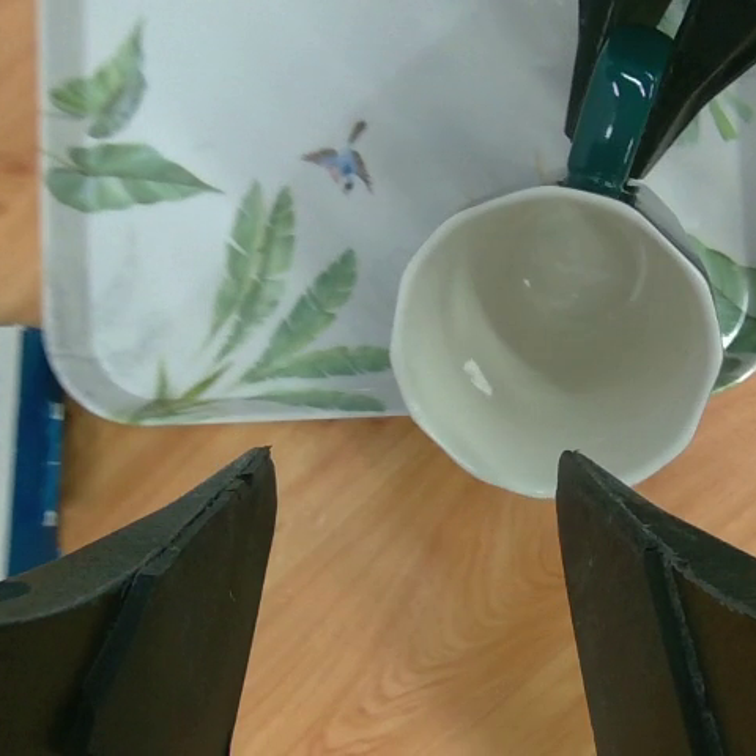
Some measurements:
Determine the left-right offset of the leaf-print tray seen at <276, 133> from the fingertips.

2.4 inches left

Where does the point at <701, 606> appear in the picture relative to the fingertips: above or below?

Below

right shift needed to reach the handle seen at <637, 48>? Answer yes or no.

Yes

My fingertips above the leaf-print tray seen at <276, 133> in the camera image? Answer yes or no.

No

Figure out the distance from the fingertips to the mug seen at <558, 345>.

2.4 inches

